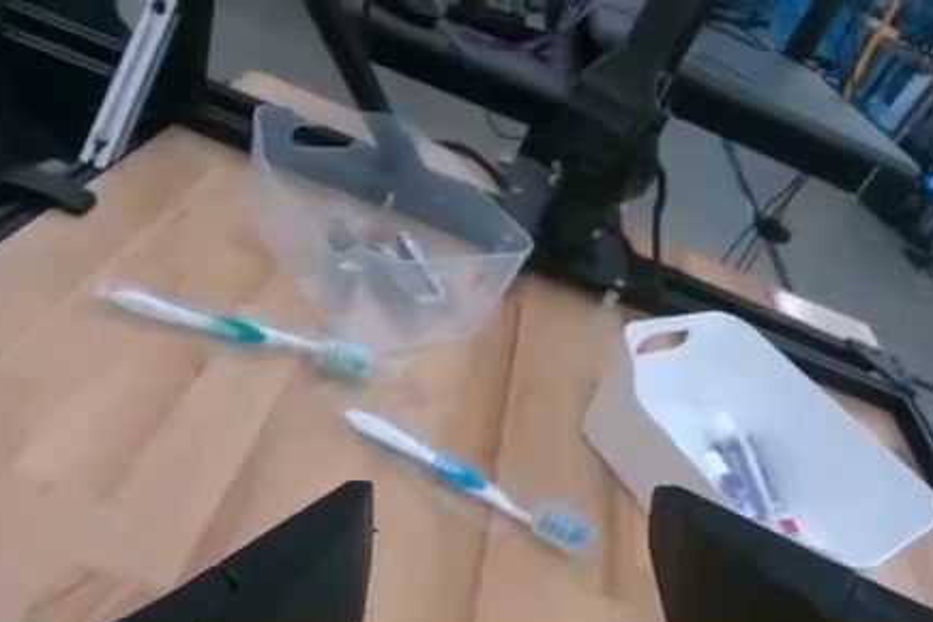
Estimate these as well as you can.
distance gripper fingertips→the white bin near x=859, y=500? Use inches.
17.1

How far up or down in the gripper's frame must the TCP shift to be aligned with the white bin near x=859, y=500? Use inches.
down by 6.8

